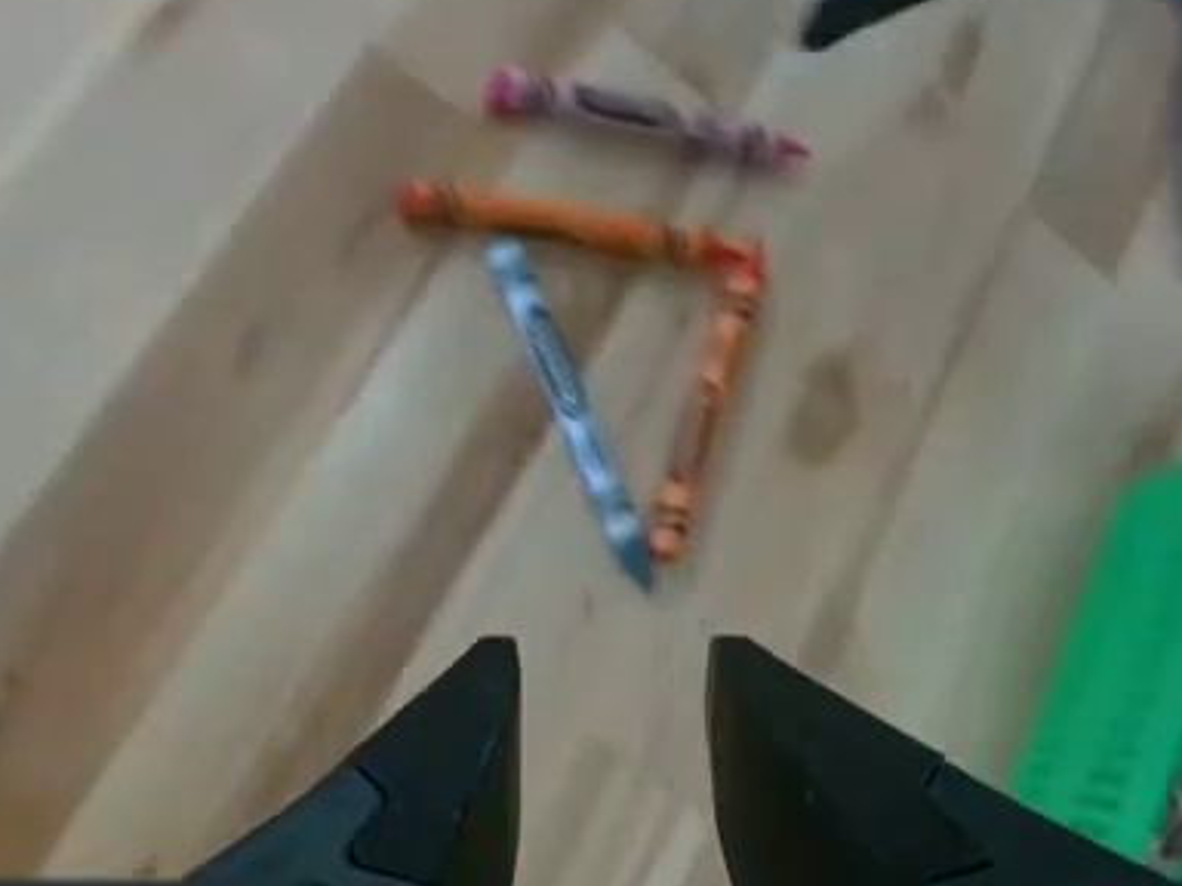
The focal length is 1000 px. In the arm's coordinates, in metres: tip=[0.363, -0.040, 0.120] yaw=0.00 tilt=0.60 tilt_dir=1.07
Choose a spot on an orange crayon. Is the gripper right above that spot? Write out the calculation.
Orange crayon: pixel (481, 210)
Spot straight below the gripper: (404, 689)
Gap right in the image ≈ 0.015 m
Gap up in the image ≈ 0.116 m
Image right, in the arm's axes = (cos(yaw), sin(yaw)) = (cos(0.00), sin(0.00)) = (1.000, 0.000)
Image up, in the arm's axes = (-sin(yaw), cos(yaw)) = (0.000, 1.000)
Move = gap right * image right + gap up * image up = 0.015 * (1.000, 0.000) + 0.116 * (0.000, 1.000) = (0.015, 0.116) m
Target = tip + move = (0.363, -0.040) + (0.015, 0.116) = (0.378, 0.076) m
Length of the move = sqrt(0.015^2 + 0.116^2) = 0.117 m
Lined up (within 0.02 m)? 0.117 >= 0.02, so no
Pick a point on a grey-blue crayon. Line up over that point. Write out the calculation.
Grey-blue crayon: pixel (509, 263)
Spot straight below the gripper: (404, 689)
Gap right in the image ≈ 0.022 m
Gap up in the image ≈ 0.103 m
Image right, in the arm's axes = (cos(yaw), sin(yaw)) = (cos(0.00), sin(0.00)) = (1.000, 0.000)
Image up, in the arm's axes = (-sin(yaw), cos(yaw)) = (0.000, 1.000)
Move = gap right * image right + gap up * image up = 0.022 * (1.000, 0.000) + 0.103 * (0.000, 1.000) = (0.022, 0.103) m
Target = tip + move = (0.363, -0.040) + (0.022, 0.103) = (0.385, 0.063) m
Length of the move = sqrt(0.022^2 + 0.103^2) = 0.105 m
Lined up before the move (within 0.02 m)? 0.105 >= 0.02, so no
